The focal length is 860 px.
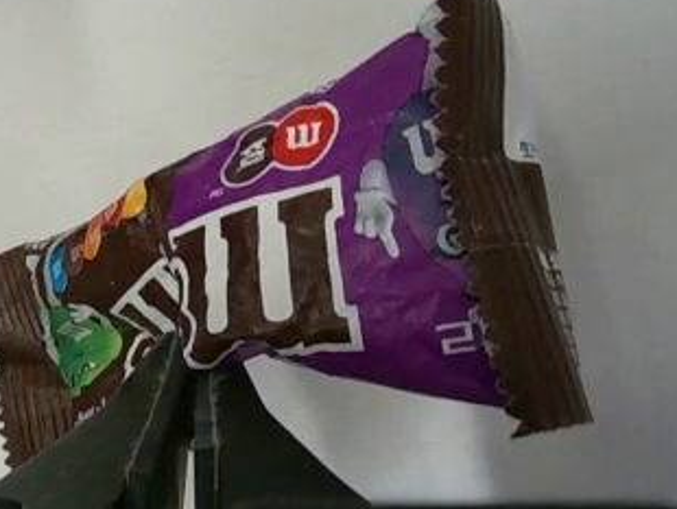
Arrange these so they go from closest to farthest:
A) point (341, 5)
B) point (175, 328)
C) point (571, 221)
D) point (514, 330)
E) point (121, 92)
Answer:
point (514, 330), point (175, 328), point (571, 221), point (341, 5), point (121, 92)

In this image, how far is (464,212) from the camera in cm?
10.9

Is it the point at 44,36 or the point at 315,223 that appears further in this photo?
the point at 44,36

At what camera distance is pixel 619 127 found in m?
0.20

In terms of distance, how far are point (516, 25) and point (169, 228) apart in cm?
12.0

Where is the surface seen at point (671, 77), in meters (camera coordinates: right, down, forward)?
(0.073, -0.039, 0.200)

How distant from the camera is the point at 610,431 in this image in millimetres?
195

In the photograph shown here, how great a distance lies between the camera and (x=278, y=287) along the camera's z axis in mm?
119

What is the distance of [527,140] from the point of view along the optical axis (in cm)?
11.8

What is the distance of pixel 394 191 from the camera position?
113 mm

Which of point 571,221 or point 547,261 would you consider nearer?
point 547,261

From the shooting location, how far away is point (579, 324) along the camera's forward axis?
0.20 m

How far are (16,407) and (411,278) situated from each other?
0.10m

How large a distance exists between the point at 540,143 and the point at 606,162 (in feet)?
0.05

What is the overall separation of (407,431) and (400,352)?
0.11 m

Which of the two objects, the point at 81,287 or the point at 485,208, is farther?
the point at 81,287

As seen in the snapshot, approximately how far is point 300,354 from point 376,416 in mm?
105

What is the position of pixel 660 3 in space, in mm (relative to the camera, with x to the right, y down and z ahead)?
(72, -57, 203)

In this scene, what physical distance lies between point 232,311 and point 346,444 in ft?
0.35

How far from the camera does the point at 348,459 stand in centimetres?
21.9

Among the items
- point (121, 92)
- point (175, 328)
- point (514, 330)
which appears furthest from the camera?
point (121, 92)

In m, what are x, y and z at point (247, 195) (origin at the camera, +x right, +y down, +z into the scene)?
(-0.013, -0.009, 0.125)

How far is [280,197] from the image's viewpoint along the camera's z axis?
12.2 cm
